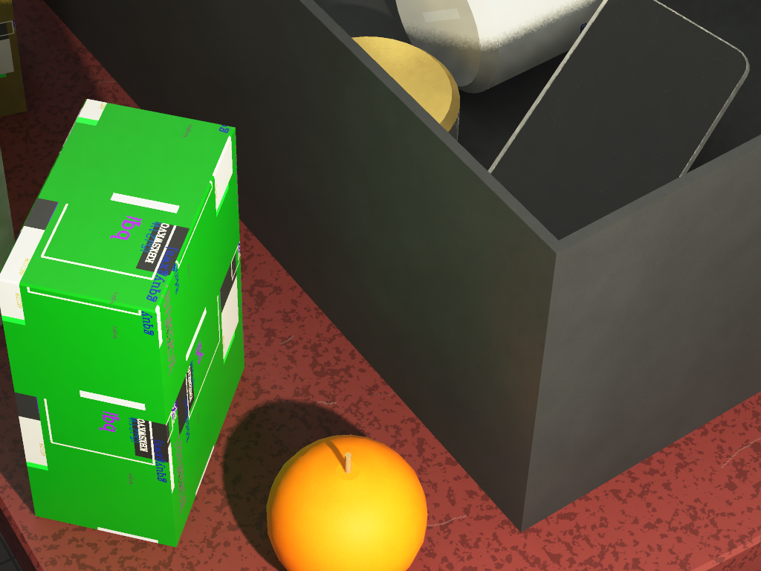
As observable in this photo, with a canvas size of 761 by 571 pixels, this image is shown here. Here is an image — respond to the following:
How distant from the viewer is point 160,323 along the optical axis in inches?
29.77

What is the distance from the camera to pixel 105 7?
1.008 m

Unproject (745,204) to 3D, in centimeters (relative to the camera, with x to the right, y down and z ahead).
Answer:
(13.8, -3.1, 80.0)

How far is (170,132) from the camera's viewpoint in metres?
0.808

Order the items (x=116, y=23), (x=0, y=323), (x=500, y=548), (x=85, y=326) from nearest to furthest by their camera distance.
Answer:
(x=85, y=326), (x=500, y=548), (x=0, y=323), (x=116, y=23)

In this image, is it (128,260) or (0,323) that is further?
(0,323)

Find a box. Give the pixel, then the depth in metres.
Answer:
[126,319], 0.755 metres

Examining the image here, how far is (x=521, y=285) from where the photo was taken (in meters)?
0.773

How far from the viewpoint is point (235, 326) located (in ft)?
2.902

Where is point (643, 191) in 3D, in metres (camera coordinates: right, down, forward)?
(0.120, -0.043, 0.962)

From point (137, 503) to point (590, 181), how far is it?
0.264m

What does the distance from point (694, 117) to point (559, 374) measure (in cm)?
22.7

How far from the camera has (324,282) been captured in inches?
36.52

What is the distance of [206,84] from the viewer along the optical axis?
0.943 metres

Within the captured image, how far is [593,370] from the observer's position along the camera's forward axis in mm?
813

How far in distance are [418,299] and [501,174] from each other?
0.407ft

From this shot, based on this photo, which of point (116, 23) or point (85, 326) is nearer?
point (85, 326)

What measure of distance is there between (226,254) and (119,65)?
0.719 feet
